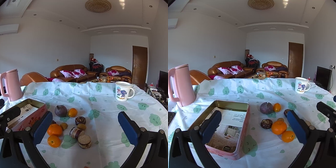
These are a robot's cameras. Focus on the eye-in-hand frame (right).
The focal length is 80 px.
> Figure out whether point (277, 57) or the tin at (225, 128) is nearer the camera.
the tin at (225, 128)
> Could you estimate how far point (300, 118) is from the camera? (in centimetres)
24.2 centimetres
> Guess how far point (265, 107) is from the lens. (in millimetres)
277 millimetres
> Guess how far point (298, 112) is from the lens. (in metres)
0.278 metres
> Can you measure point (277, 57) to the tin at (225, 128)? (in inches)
177.8 inches
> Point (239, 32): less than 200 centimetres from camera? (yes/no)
no
